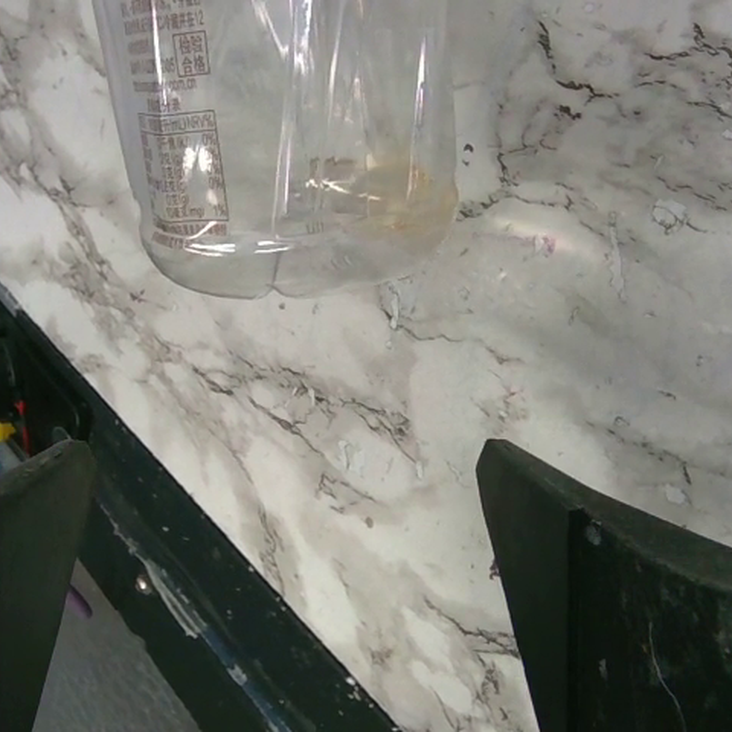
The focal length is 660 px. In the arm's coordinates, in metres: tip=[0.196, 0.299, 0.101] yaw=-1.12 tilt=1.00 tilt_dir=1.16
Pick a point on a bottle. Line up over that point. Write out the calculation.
Bottle: pixel (281, 95)
Going straight down, the gripper lands at: (485, 391)
Offset right in the image ~ 0.025 m, ignoring height (the point only appears left of the landing spot because of the viewpoint)
Offset up in the image ~ 0.069 m
Image right, in the arm's axes = (cos(yaw), sin(yaw)) = (cos(-1.12), sin(-1.12)) = (0.436, -0.900)
Image up, in the arm's axes = (-sin(yaw), cos(yaw)) = (0.900, 0.436)
Move = offset right * image right + offset up * image up = 0.025 * (0.436, -0.900) + 0.069 * (0.900, 0.436) = (0.073, 0.008) m
New position = tip + move = (0.196, 0.299) + (0.073, 0.008) = (0.269, 0.307) m
Length of the move = sqrt(0.073**2 + 0.008**2) = 0.073 m
Lined up before moving (within 0.02 m)? 0.073 >= 0.02, so no
